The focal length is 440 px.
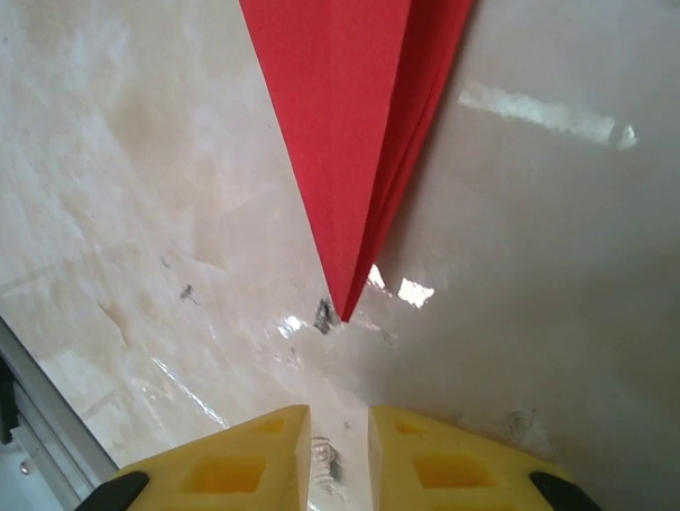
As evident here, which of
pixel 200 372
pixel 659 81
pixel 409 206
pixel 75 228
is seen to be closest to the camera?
pixel 659 81

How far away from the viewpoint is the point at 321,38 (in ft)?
0.28

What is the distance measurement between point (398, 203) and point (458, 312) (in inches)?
0.90

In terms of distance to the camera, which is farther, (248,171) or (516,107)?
(248,171)

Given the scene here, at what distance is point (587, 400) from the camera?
0.230ft

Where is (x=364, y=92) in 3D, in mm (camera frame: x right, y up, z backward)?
(4, 29, -80)

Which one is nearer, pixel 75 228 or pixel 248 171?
pixel 248 171

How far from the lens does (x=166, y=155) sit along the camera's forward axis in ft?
0.42

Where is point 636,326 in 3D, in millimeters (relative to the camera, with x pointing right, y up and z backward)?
(43, -10, -64)

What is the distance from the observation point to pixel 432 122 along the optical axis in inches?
3.04

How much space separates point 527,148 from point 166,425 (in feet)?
0.52

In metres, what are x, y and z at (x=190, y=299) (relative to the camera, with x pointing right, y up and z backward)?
(-0.047, -0.014, -0.137)

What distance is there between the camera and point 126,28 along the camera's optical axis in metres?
0.13

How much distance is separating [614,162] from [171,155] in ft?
0.36

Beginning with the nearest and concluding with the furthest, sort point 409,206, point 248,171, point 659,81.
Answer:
point 659,81, point 409,206, point 248,171

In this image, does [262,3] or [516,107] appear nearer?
[516,107]

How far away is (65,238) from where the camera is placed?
0.19 meters

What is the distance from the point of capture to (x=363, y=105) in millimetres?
81

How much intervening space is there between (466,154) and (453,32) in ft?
0.06

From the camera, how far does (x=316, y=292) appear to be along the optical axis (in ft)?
0.34

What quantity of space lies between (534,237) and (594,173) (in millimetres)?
13

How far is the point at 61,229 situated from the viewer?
191 millimetres
